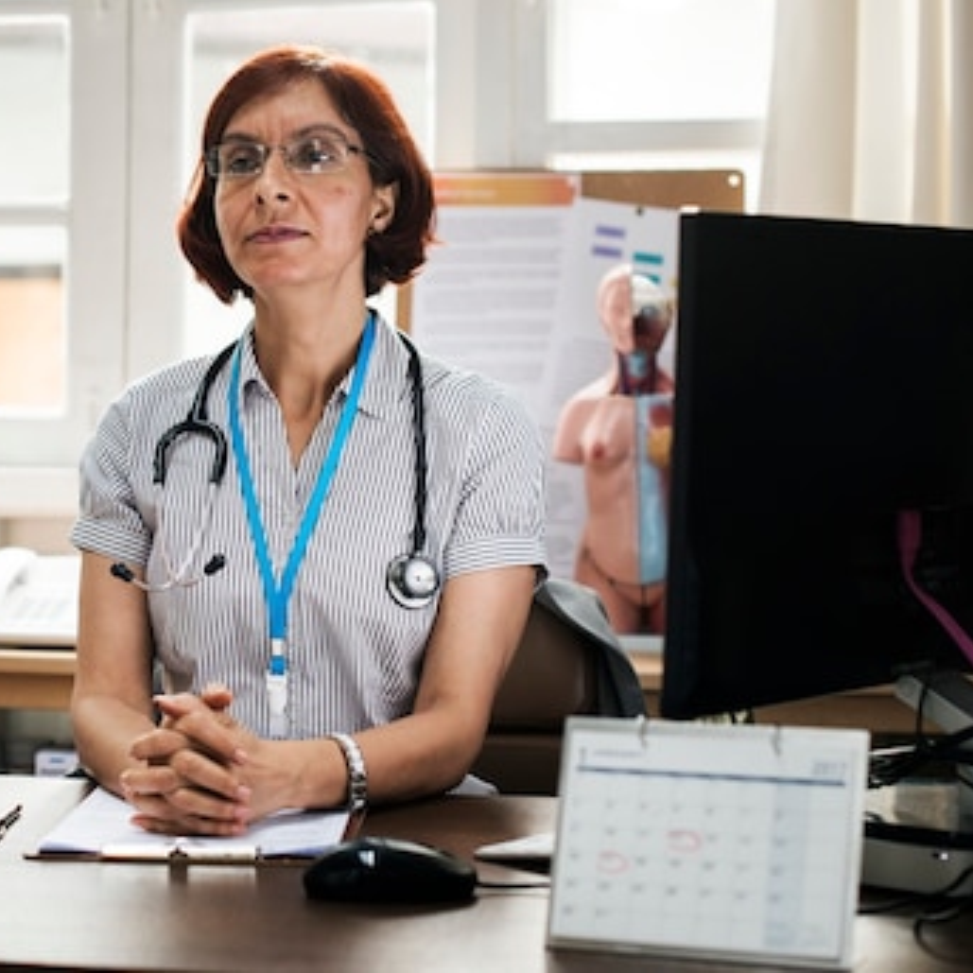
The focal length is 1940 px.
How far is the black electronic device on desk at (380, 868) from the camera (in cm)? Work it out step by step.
Endpoints: (304, 872), (477, 878)
Real size ≈ 12.9 cm
Size in the image = √((477 − 304)² + (878 − 872)²) = 173 px
Depth = focal length × real size / size in the image = 1940 × 12.9 / 173 = 144.7 cm
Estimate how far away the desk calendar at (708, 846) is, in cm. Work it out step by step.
Endpoints: (553, 852), (861, 852)
Real size ≈ 21.7 cm
Size in the image = 861 − 553 = 308 px
Depth = focal length × real size / size in the image = 1940 × 21.7 / 308 = 136.7 cm
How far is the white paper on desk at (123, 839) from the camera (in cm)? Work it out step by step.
Endpoints: (58, 821), (343, 837)
Real size ≈ 24.0 cm
Size in the image = √((343 − 58)² + (837 − 821)²) = 285 px
Depth = focal length × real size / size in the image = 1940 × 24.0 / 285 = 163.4 cm
